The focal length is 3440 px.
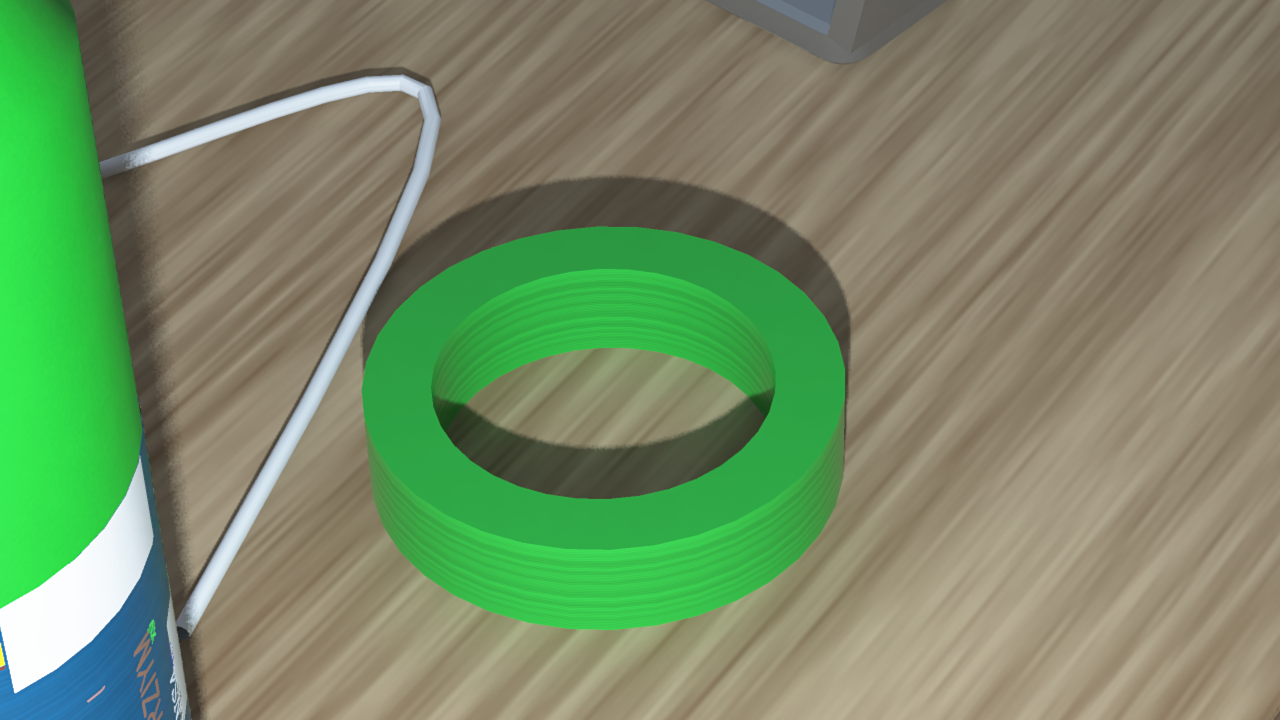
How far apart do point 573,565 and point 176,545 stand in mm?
95

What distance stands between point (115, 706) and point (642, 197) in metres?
0.31

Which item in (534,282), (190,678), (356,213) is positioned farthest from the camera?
(356,213)

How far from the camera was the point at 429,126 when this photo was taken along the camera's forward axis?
861 millimetres

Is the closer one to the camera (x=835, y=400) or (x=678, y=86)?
(x=835, y=400)

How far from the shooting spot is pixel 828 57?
2.888ft

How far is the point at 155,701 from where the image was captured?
0.57 m

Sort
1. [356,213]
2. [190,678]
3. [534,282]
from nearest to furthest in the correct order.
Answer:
[190,678]
[534,282]
[356,213]

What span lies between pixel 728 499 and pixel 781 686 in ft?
0.14

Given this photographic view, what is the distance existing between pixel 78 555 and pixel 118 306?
3.9 cm

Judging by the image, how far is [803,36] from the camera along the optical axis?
0.88 m

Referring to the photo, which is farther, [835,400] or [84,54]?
[84,54]

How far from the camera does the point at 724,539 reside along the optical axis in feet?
2.38

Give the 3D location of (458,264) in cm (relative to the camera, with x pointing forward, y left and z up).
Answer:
(78.9, 4.2, 2.2)

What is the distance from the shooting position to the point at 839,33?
34.32 inches

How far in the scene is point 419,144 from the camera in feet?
2.81

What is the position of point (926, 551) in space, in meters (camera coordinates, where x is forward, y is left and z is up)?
(0.750, -0.062, -0.042)

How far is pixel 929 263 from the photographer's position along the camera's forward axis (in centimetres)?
82.3

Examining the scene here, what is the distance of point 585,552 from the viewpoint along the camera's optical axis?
28.33 inches

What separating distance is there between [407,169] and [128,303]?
0.08 m

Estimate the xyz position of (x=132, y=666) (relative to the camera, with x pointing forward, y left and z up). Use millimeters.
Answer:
(561, 83, -50)

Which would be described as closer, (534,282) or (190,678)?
(190,678)

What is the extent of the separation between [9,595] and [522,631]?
0.22 meters
